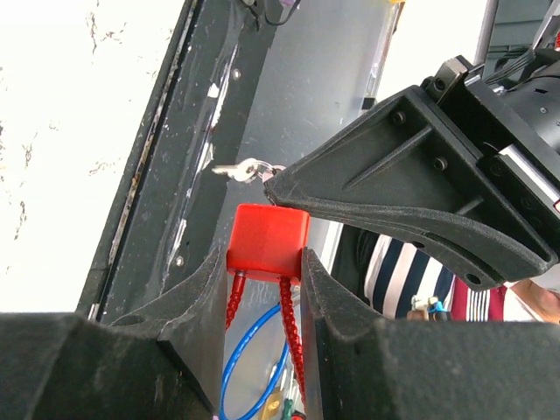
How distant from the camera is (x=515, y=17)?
2156 mm

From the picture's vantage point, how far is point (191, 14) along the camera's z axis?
0.359 meters

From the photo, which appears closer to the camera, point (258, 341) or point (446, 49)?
point (258, 341)

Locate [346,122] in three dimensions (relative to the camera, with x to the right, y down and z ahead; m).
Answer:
(0.141, -0.202, 0.758)

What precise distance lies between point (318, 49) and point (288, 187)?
1.719 ft

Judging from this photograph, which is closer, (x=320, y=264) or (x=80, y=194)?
(x=320, y=264)

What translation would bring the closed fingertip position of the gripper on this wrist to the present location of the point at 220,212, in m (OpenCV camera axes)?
(-0.075, -0.021, 0.305)

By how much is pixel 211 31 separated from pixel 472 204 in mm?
352

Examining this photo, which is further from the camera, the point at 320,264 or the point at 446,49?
the point at 446,49

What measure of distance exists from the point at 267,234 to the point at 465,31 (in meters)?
2.791

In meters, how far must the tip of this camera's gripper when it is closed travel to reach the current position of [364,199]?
0.052

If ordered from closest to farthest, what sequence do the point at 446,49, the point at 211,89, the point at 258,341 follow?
the point at 211,89 → the point at 258,341 → the point at 446,49

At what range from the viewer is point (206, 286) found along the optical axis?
0.323ft

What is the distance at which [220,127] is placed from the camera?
42.3 centimetres

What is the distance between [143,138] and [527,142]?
0.315 metres

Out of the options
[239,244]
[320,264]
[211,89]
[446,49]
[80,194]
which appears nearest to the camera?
[320,264]

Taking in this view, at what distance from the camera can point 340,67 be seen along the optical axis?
2.250 feet

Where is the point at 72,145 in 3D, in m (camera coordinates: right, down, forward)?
(-0.174, -0.057, 0.281)

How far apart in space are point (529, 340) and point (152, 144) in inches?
14.41

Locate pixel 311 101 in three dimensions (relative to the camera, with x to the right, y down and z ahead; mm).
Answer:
(53, -201, 613)

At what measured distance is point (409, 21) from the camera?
8.171 ft

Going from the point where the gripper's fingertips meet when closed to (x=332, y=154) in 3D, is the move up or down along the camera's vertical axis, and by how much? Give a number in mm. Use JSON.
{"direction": "up", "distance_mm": 48}

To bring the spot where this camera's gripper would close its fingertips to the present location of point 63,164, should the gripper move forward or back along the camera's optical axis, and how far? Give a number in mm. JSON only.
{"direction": "forward", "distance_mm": 128}

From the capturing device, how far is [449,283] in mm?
1028

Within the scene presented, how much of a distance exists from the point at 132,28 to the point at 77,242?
0.651ft

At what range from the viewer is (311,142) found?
0.638 metres

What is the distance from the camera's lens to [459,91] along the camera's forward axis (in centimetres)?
15.3
